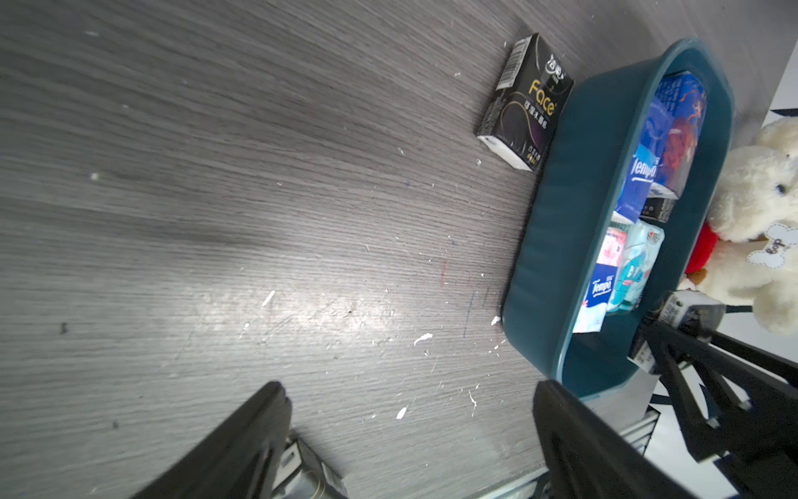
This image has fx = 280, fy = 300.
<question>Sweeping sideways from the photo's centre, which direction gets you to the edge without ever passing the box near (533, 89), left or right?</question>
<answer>left</answer>
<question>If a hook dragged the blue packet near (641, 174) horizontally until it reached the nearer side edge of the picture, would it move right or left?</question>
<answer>right</answer>
